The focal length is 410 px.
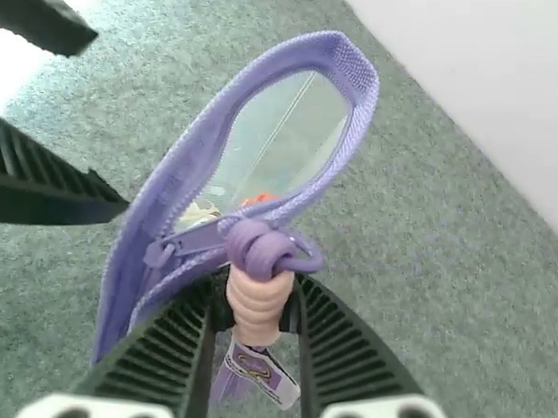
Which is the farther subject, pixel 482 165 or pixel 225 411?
pixel 482 165

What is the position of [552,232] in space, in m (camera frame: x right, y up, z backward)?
(0.311, -0.027, -0.467)

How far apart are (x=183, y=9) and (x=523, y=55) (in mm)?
350

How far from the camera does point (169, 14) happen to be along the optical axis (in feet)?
1.39

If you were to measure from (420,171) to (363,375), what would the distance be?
38.7 cm

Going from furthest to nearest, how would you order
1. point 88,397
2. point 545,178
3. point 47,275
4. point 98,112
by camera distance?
point 545,178, point 98,112, point 47,275, point 88,397

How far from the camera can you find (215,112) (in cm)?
11.7

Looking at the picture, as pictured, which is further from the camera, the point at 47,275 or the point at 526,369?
the point at 526,369

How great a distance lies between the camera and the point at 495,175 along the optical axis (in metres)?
0.48

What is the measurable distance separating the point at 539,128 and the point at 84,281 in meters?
0.46

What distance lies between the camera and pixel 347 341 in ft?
0.32

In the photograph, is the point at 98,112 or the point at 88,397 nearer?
the point at 88,397

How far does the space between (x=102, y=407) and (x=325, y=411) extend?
3.9 cm

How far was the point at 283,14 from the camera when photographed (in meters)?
0.48

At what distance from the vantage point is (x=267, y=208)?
0.380ft

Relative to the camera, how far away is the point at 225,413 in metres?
0.28

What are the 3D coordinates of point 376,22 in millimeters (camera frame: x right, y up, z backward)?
(120, 230, -510)

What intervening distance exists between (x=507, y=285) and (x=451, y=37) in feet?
0.90

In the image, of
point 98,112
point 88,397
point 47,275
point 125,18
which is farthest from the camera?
point 125,18

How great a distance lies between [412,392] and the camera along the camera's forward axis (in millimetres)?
79

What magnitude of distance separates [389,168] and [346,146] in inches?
12.13

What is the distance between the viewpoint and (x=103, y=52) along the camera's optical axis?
1.240 ft

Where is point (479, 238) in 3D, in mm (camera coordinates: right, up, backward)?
(207, -30, -427)
